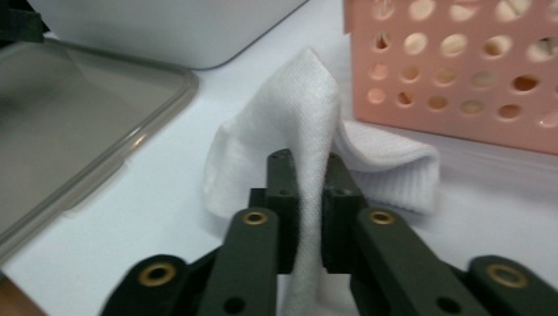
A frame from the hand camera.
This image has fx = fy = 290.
- Work out how far the point at <470, 133> is from the camera's viewpoint.
- 14.6 centimetres.
- Check whether the pink perforated basket at <459, 73> lies at a greater depth than the white sock at <299, 124>. (Y/N)
- Y.
- Depth-wise, which is further back, the point at <342, 142> or the point at <524, 82>?
- The point at <524, 82>.
- Say the depth of the point at <177, 29>.
- 22.3 centimetres.
- What distance separates the point at <82, 249> from the camera?
- 14.3 centimetres.
- Distance of the point at <527, 253> from the lens?
- 10.9 centimetres.
- what is distance of the point at <523, 24> to the camera
- 10.4 centimetres.
